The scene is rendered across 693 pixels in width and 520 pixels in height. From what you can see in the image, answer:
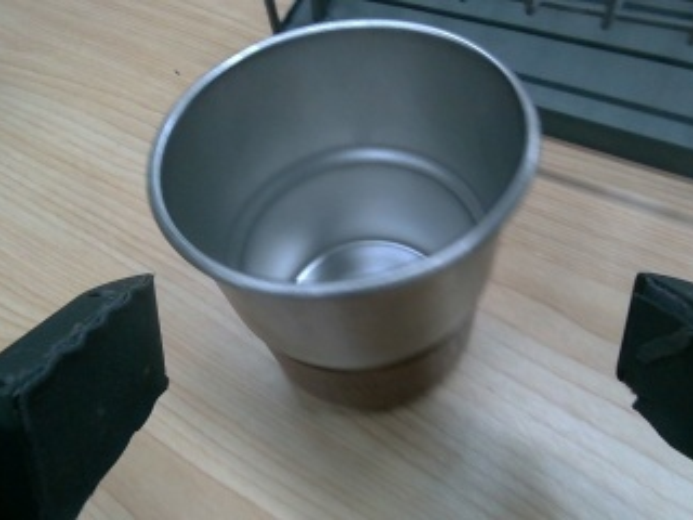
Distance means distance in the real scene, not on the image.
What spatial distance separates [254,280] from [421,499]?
3.53 inches

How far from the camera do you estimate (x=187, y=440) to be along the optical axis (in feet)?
0.492

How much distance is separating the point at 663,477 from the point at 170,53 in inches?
11.82

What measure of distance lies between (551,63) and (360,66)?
0.374 ft

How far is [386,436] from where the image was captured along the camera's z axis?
0.465ft

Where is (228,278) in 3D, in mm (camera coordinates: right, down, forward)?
(-20, 3, 81)

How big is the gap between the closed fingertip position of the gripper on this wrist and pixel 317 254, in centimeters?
6.1

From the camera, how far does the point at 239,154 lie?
129 millimetres

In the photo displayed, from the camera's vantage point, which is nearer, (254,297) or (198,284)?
(254,297)

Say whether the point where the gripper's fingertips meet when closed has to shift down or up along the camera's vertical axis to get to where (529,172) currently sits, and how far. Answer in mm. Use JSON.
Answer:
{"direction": "up", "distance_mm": 22}

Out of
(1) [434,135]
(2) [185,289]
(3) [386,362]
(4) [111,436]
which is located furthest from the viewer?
(2) [185,289]

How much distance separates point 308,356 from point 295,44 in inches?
3.09

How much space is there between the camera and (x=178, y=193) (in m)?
0.109

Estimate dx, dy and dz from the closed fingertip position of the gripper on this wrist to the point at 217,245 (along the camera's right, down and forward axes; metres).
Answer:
(-0.044, -0.010, 0.014)

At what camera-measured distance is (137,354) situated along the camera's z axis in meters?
0.078

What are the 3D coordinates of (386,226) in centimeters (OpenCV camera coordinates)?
(1.4, -1.1, 16.1)

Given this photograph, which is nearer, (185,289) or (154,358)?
(154,358)

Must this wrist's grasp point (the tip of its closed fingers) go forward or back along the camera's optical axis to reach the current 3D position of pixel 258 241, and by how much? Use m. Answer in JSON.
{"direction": "forward", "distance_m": 0.035}

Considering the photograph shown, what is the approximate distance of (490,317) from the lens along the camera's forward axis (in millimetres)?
158

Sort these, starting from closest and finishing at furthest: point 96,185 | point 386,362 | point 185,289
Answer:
point 386,362, point 185,289, point 96,185

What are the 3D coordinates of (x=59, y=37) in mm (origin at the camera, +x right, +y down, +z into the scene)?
(-186, -144, 303)

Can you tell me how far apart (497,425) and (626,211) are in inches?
3.80

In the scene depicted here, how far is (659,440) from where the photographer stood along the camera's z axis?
5.13 inches

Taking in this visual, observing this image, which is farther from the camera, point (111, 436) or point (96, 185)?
point (96, 185)

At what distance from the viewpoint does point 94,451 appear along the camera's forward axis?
68 mm

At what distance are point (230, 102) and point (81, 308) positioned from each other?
0.228 feet

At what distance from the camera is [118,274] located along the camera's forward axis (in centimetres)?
19.1
